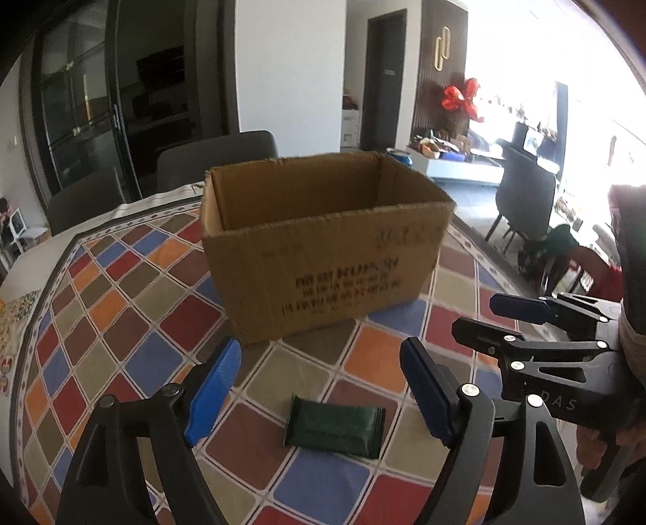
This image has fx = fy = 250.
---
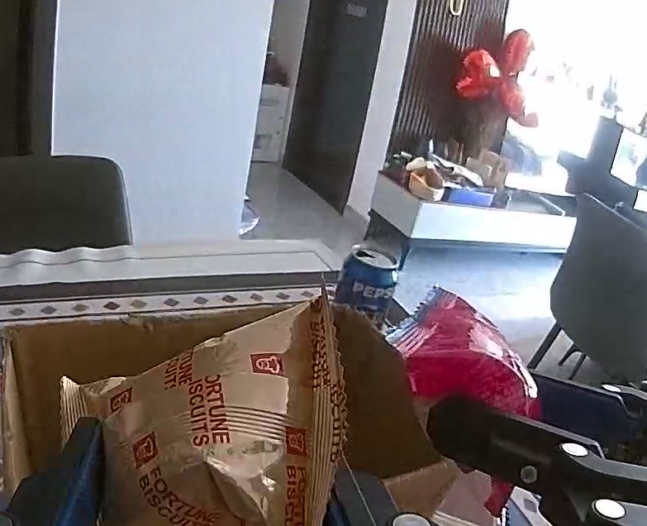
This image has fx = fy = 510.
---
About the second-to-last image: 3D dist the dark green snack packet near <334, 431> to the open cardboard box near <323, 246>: 0.16 metres
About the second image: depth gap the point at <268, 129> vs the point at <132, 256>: 2.97 metres
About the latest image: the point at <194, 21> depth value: 1.23 metres
